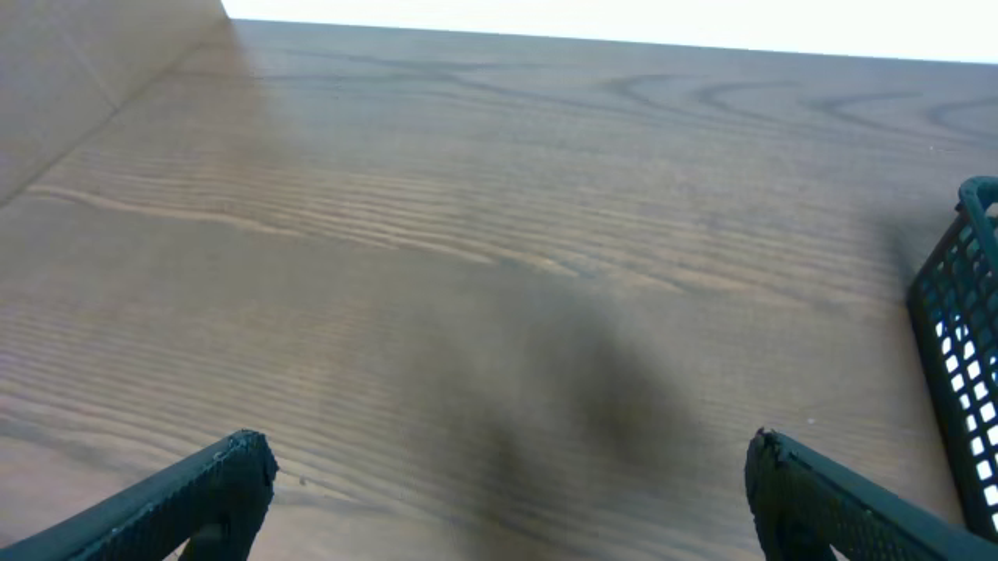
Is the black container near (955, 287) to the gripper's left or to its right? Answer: Right.
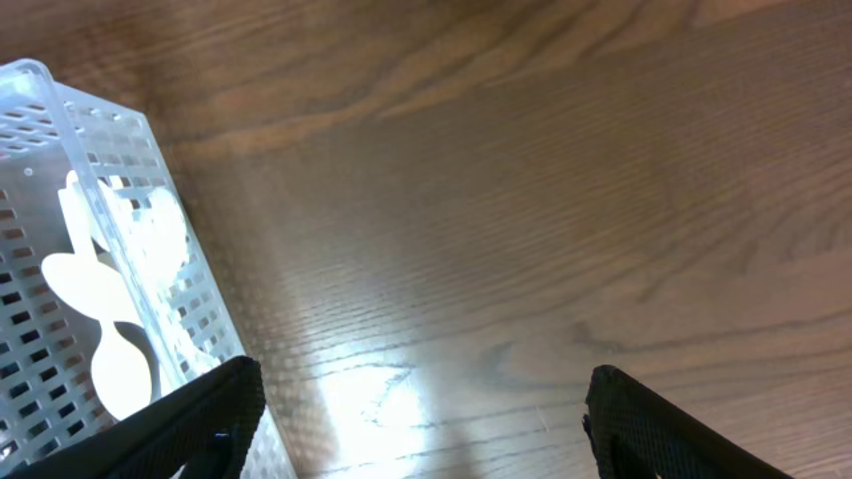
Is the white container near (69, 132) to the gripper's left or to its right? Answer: Left.
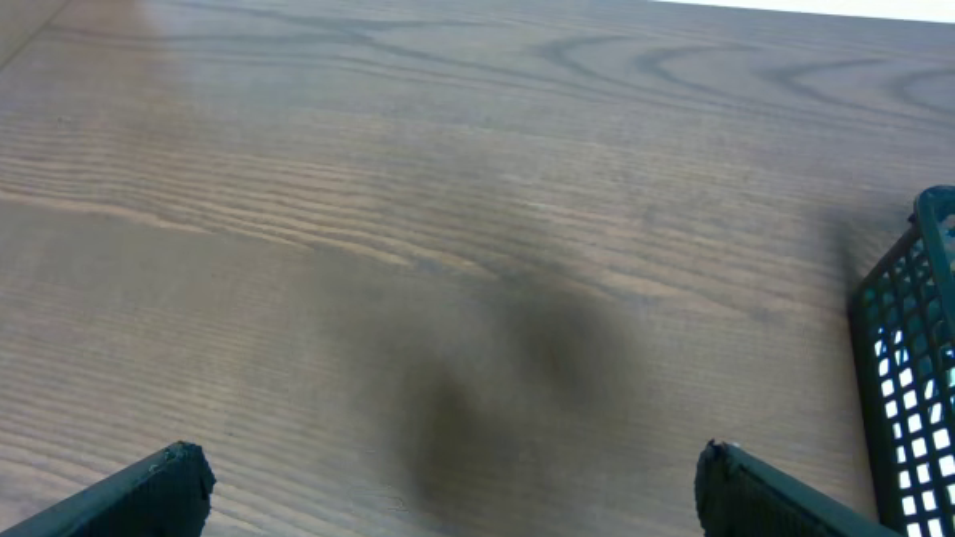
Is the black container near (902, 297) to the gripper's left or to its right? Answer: Right.
